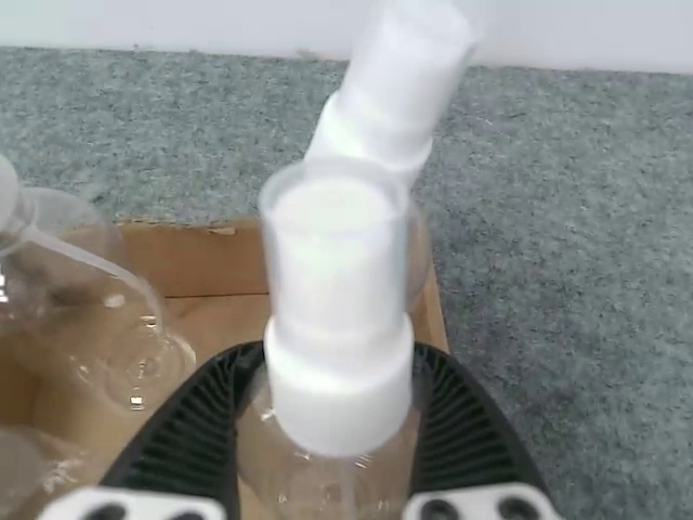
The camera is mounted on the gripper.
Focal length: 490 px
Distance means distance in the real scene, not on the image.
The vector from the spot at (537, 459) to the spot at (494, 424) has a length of 11.4 cm.
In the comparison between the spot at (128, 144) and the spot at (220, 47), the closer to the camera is the spot at (128, 144).
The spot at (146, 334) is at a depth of 20.1 cm.
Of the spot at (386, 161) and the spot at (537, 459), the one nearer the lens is the spot at (386, 161).
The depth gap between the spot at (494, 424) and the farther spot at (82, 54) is 20.6 cm.
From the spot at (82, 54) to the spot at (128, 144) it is 8.6 cm.
